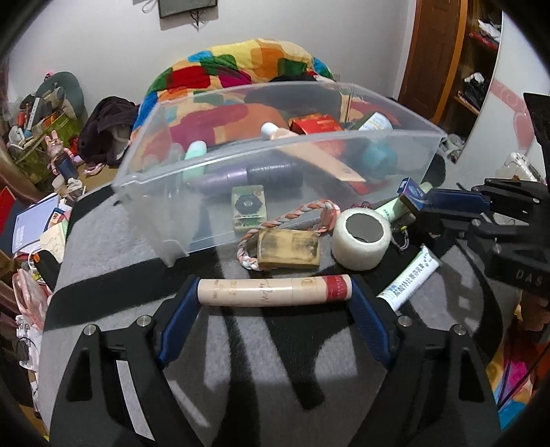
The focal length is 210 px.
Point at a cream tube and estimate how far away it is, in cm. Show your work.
Pixel: (275, 291)
Opposite edges: (274, 278), (275, 306)
Size in pixels = √((275 − 274)² + (306 − 278)²) = 28 px
Actual size ≈ 1.5 cm
Depth = focal length × actual size ÷ size in pixels = 210 × 1.5 ÷ 28 = 11.2 cm
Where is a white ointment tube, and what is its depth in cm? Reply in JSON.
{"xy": [409, 275], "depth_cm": 11.2}
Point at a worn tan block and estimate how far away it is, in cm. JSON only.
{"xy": [288, 248], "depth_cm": 12.9}
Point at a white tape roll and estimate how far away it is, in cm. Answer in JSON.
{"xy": [361, 239], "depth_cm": 12.4}
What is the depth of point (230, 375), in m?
0.090
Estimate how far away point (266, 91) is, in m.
0.213
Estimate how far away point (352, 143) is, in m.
0.115
